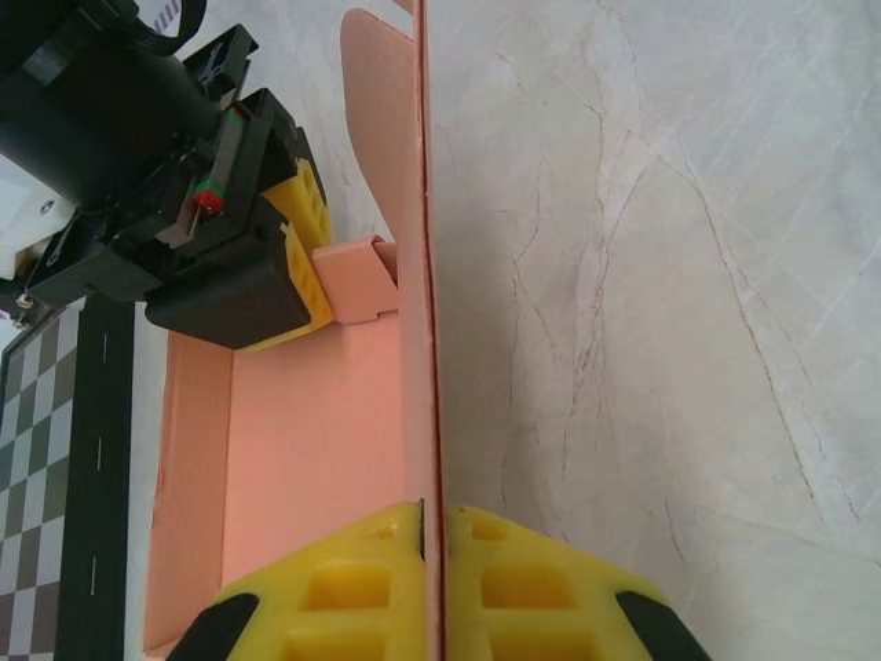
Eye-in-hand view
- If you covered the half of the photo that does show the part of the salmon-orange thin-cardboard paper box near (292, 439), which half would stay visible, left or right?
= right
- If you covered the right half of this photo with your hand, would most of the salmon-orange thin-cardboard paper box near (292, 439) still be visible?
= yes
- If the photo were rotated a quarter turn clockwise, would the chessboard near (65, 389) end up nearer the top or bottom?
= top
